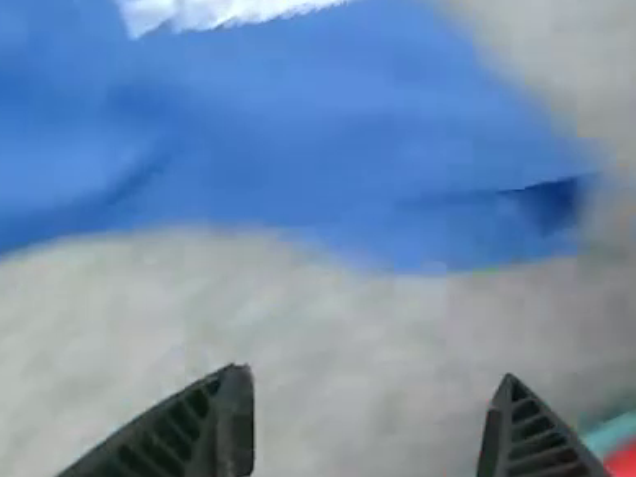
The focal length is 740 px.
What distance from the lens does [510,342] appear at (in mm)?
276

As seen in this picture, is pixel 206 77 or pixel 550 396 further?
pixel 550 396

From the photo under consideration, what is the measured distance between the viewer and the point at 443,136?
0.858 feet

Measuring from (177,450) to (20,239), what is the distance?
16.2 centimetres

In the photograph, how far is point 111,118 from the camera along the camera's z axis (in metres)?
0.25

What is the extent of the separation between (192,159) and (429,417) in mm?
130

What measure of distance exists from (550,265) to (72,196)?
0.17m

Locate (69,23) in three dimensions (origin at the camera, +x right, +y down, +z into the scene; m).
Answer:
(-0.081, -0.070, 0.242)

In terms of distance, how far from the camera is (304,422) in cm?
27.1

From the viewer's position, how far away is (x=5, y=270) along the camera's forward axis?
25.1 centimetres

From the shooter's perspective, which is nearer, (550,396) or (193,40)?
(193,40)

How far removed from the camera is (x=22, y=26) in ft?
0.79

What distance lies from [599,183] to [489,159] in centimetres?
4.3

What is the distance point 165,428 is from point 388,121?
0.556 ft

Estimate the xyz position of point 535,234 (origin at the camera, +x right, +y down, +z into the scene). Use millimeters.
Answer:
(79, -1, 270)

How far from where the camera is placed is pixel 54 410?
0.852ft

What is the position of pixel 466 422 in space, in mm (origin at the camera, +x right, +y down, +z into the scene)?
(57, 70, 279)

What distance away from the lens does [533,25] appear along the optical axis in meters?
0.26

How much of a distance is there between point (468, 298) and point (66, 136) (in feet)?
0.50

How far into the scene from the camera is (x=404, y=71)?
0.847ft
